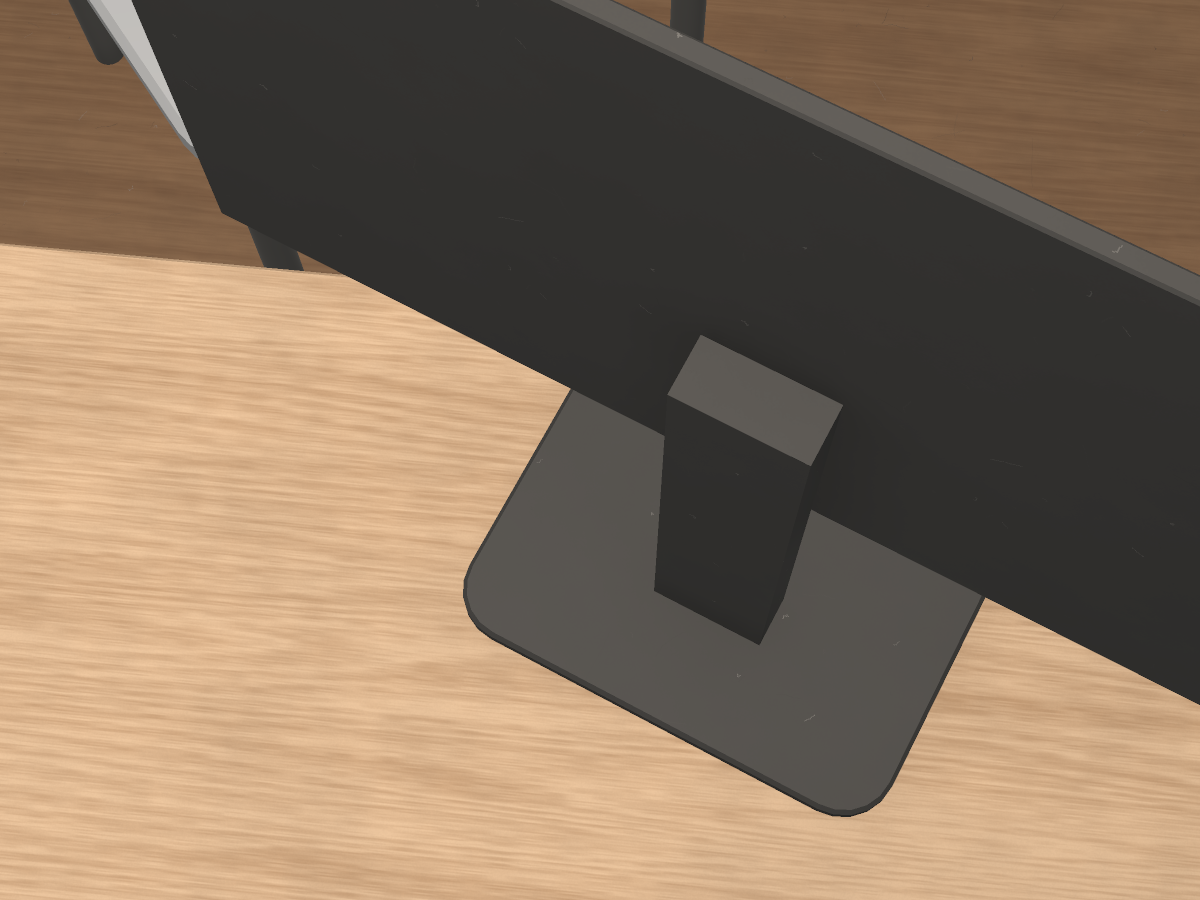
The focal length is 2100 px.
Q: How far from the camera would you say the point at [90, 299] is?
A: 103.6 centimeters.
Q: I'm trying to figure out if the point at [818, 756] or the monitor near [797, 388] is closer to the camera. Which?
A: The monitor near [797, 388].
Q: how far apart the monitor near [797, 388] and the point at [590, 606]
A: 28.0 centimeters.
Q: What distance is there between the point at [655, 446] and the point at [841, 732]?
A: 16.1 centimeters.
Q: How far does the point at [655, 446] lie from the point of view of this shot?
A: 99.9 centimeters.
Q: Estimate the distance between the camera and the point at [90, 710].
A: 97.1 centimeters.
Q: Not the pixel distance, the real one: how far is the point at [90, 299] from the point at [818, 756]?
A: 41.9 centimeters.
